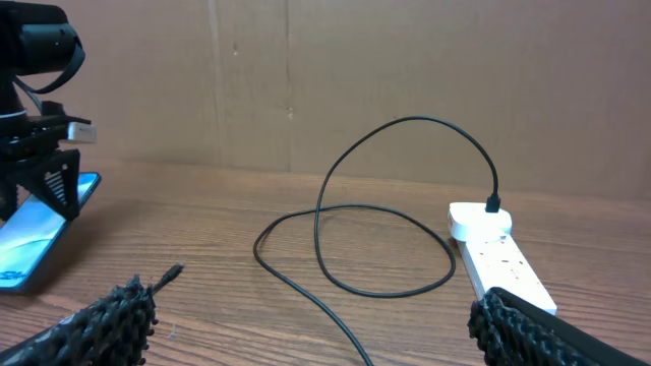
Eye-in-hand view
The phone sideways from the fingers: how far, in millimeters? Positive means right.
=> -318
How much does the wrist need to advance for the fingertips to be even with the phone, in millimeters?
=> 229
